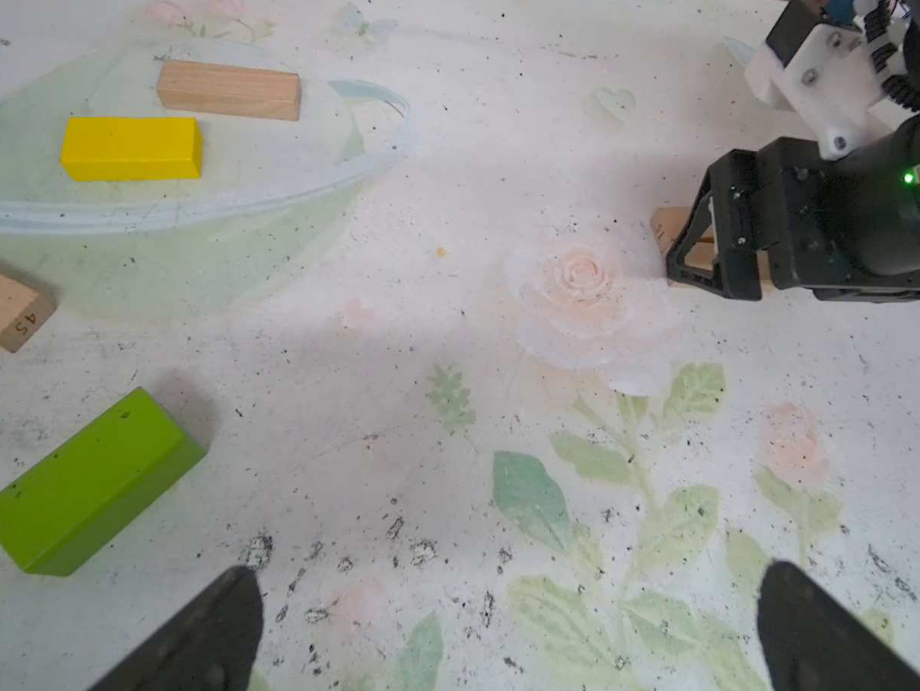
**Question:** Which is nearer to us in this shot, the yellow cube seen at [113, 148] or the green block seen at [77, 497]?
**Answer:** The green block.

**Question:** Does a 0.72 inches opening suffice to grasp the green block seen at [77, 497] across its width?
**Answer:** Nope.

